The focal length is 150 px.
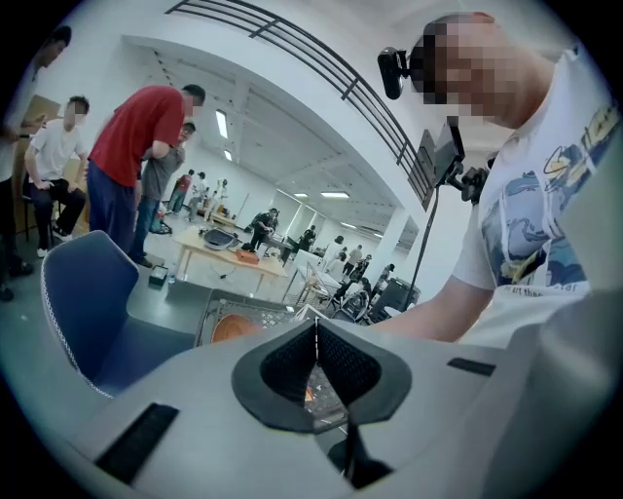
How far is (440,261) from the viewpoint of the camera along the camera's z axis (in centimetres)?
256.0

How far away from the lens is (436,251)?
105.47 inches

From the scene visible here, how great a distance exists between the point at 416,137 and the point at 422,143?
1.89 meters

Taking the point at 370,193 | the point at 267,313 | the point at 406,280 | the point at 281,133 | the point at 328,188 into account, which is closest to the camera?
the point at 267,313

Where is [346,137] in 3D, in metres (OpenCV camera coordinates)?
(0.429, -1.460, 1.668)

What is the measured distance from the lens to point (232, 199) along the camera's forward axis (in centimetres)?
510.6

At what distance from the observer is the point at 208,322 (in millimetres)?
462

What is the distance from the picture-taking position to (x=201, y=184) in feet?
12.96

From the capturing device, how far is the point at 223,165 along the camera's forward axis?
4656mm

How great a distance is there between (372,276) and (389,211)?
1.88m

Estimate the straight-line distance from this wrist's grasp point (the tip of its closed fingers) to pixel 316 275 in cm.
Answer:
182.5

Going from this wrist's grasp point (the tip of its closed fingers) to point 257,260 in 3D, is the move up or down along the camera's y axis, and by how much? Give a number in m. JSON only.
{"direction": "down", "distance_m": 0.110}

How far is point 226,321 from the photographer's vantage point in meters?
0.40

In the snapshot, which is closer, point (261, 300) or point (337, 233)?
point (261, 300)

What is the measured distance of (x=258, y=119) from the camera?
2.22m

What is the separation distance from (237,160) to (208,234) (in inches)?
188.70

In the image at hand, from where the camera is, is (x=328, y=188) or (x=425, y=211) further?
(x=328, y=188)

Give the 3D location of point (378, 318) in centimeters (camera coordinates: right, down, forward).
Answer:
(126.2, 138.7, 258.9)

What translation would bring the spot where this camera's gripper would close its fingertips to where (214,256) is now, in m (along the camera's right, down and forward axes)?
(-1.113, 0.050, 1.349)

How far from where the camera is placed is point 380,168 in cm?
208.1

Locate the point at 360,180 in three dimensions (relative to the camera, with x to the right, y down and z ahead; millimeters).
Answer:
(1077, -1538, 3128)

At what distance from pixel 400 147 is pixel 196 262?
448.2 centimetres

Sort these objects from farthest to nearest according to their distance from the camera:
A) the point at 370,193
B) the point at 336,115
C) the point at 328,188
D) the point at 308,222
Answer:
the point at 308,222 → the point at 328,188 → the point at 370,193 → the point at 336,115

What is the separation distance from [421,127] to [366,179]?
217.7 cm

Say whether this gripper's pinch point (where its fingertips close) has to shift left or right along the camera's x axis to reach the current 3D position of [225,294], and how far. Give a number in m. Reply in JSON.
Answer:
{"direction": "left", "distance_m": 0.442}

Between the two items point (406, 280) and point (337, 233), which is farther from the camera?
point (337, 233)

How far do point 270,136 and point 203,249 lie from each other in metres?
2.92
